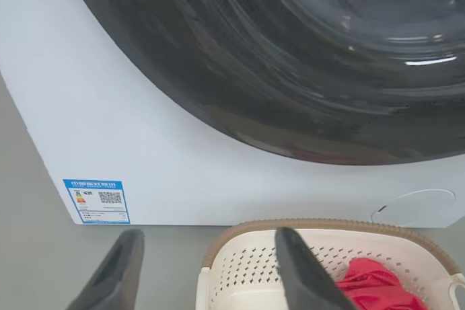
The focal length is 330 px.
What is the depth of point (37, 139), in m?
0.324
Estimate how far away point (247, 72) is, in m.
0.243
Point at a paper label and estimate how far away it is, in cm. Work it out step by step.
Location: (97, 196)
Edge pixels: (73, 201), (125, 201)
Span in the image = 125 - 73 = 52 px
Physical span ≈ 6.7 cm
Depth = focal length · physical span / span in the image = 330 · 6.7 / 52 = 42.5 cm
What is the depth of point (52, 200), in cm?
51.5
